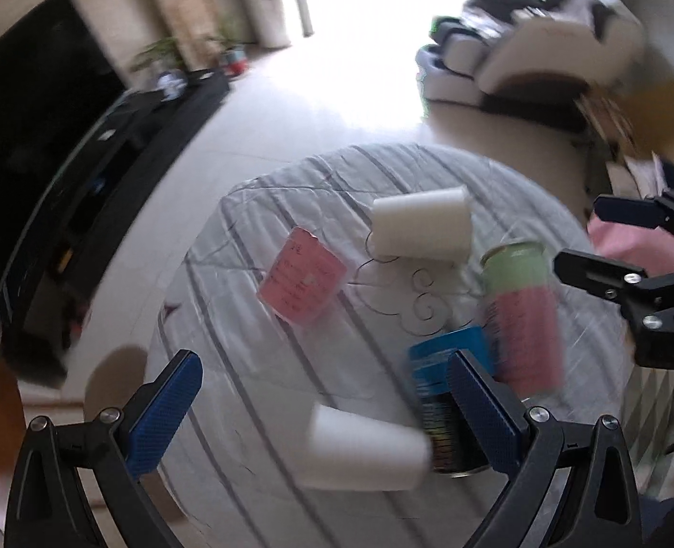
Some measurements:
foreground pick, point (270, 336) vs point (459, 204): Point (459, 204)
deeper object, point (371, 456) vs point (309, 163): Point (309, 163)
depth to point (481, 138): 50 inches
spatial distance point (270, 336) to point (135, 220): 56 inches
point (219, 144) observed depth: 55 inches
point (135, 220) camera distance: 49 inches
